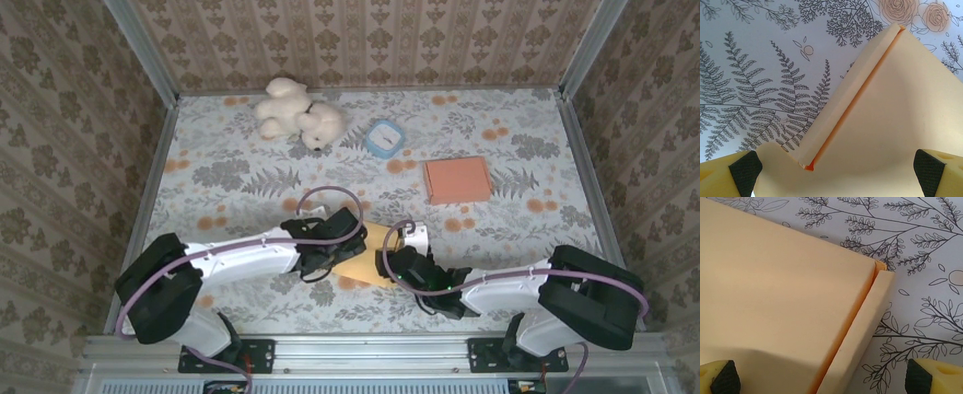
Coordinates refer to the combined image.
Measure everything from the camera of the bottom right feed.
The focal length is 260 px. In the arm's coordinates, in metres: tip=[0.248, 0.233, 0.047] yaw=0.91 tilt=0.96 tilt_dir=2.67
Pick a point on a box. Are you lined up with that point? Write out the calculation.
Box: at (737, 293)
Spot straight below the gripper: (824, 373)
Error right in the image ≈ -0.037 m
Error up in the image ≈ 0.035 m
Image right, in the arm's axes = (cos(yaw), sin(yaw)) = (cos(0.91), sin(0.91)) = (0.614, 0.790)
Image up, in the arm's axes = (-sin(yaw), cos(yaw)) = (-0.790, 0.614)
Move = error right × image right + error up × image up = -0.037 × (0.614, 0.790) + 0.035 × (-0.790, 0.614) = (-0.050, -0.008) m
Target = tip + move = (0.248, 0.233) + (-0.050, -0.008) = (0.198, 0.225) m
Length of the move = √((-0.050)² + (-0.008)²) = 0.051 m
Lined up (within 0.02 m)? 0.051 ≥ 0.02, so no
